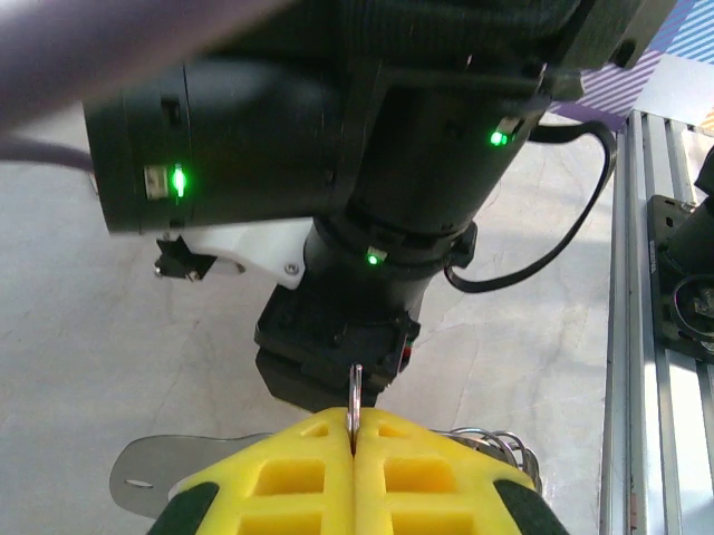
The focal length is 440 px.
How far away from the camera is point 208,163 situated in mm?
89

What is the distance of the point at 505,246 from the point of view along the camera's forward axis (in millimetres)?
392

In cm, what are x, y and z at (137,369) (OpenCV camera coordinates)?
(-13.7, 6.5, 28.1)

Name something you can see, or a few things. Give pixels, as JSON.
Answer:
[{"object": "keyring", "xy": [355, 392]}]

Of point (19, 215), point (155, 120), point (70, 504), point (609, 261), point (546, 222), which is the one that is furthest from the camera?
point (546, 222)

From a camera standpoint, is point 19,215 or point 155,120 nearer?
point 155,120

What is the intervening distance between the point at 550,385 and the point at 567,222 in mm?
189

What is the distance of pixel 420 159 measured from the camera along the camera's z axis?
0.124m

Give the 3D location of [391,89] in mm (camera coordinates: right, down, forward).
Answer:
(10, -47, 113)

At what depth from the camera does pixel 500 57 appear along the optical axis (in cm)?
10.1

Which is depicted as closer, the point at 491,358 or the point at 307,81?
the point at 307,81

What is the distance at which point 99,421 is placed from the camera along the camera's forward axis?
25.7 centimetres

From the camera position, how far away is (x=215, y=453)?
25.2 centimetres

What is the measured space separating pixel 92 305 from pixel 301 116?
11.13 inches

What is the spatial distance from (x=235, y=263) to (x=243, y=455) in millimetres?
137

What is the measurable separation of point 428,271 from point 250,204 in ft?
0.274

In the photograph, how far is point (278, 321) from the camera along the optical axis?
0.175 metres

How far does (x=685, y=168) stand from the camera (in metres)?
0.512
